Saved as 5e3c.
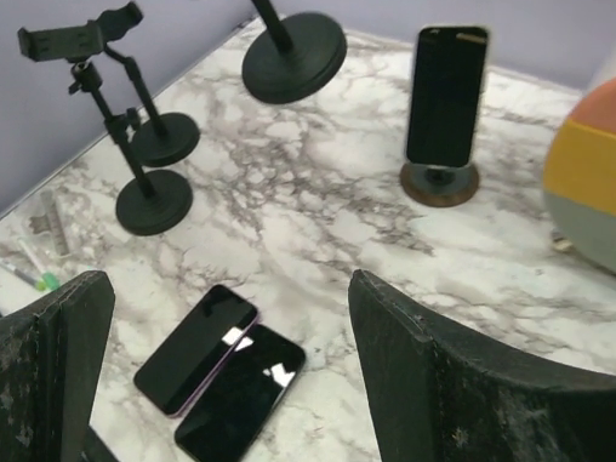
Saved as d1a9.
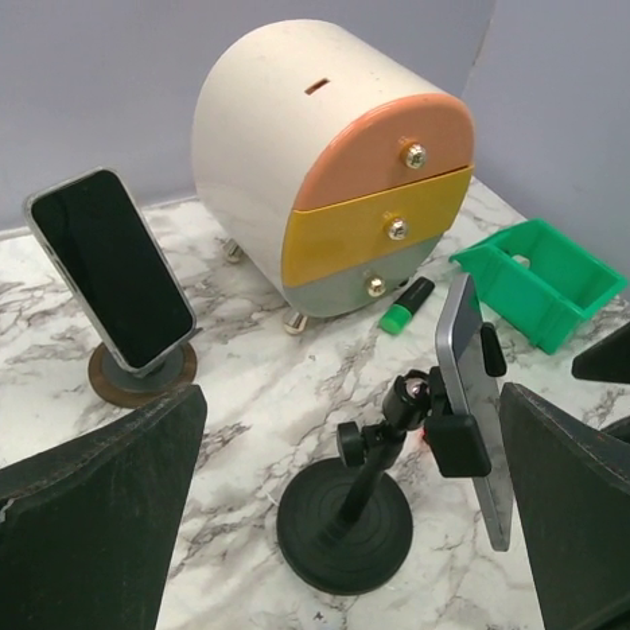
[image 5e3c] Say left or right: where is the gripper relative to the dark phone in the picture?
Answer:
Left.
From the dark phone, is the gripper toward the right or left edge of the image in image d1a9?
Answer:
Right.
